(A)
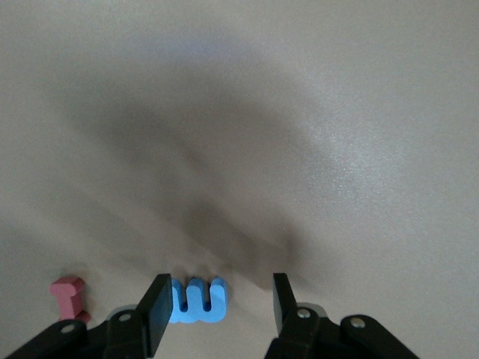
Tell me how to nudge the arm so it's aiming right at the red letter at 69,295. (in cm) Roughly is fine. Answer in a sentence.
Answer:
9 centimetres left and 1 centimetre down should do it.
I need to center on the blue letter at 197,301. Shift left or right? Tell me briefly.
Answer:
Left, I think.
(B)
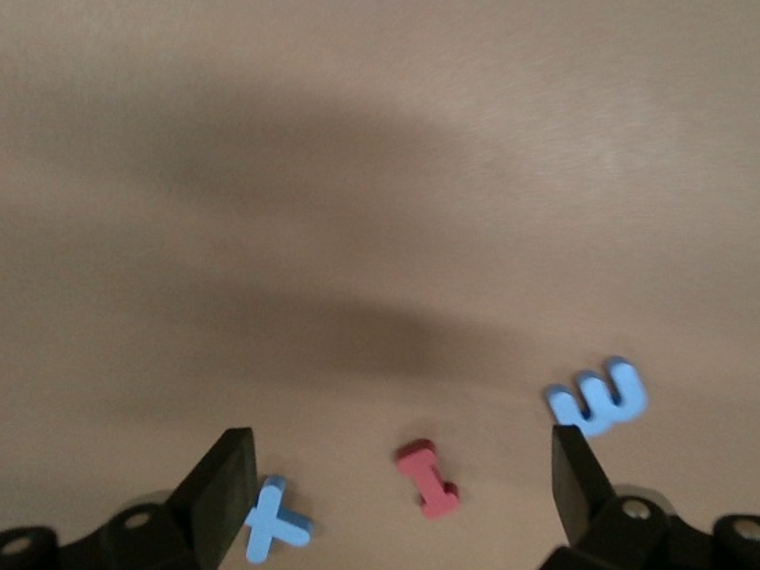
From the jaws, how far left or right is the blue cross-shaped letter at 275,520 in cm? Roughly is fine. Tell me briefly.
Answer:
6 centimetres left, roughly.
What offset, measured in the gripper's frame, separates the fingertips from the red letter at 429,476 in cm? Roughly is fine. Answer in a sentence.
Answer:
Go 1 centimetre right, 5 centimetres down and 6 centimetres forward.
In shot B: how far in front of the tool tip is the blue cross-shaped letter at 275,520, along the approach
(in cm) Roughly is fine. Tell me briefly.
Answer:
Approx. 6 centimetres.
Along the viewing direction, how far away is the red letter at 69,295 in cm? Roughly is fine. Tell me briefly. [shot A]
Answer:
17 centimetres or so.
